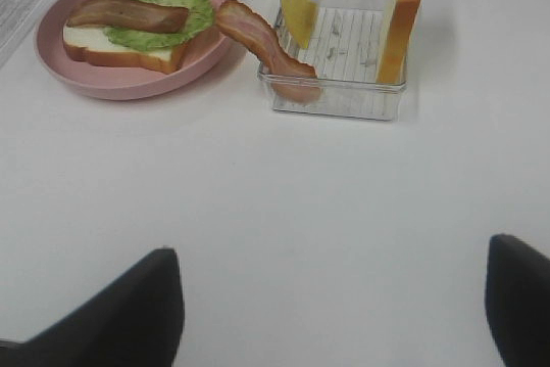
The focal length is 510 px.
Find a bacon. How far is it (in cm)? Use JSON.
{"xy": [109, 11], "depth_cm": 53.5}
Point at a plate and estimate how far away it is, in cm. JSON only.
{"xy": [107, 83], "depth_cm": 50.9}
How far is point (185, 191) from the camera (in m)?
0.43
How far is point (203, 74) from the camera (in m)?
0.52
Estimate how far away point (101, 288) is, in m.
0.38
